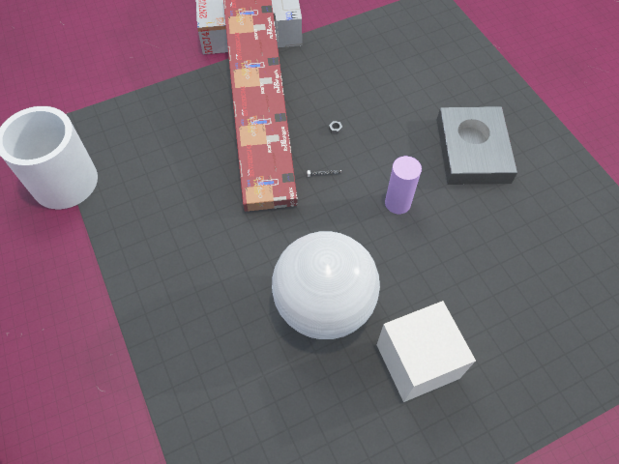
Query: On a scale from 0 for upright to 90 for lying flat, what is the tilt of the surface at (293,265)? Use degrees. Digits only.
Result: 54
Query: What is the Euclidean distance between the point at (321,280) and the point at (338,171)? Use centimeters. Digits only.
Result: 13.8
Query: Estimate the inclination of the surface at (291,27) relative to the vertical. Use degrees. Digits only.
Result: 0
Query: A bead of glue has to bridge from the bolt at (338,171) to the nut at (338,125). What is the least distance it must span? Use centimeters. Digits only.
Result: 3.7
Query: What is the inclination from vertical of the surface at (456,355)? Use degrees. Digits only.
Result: 90
